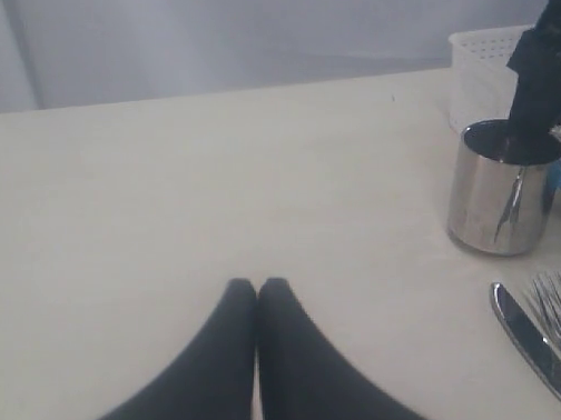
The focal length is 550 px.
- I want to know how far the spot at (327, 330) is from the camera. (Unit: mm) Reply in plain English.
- Relative to the camera, the spot at (327, 330) sits at a depth of 358 millimetres.
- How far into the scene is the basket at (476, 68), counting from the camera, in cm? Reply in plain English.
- The distance between the lens and the basket at (476, 68) is 48.6 centimetres.
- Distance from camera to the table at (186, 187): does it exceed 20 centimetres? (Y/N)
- Y
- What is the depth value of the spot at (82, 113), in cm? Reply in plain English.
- The depth of the spot at (82, 113) is 66.2 centimetres.
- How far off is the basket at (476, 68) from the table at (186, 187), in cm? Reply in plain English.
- A string stretched from the table at (186, 187) to the basket at (476, 68) would measure 28.1 centimetres.
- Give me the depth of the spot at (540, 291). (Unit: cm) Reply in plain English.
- Measured from the camera, the spot at (540, 291) is 37.7 centimetres away.
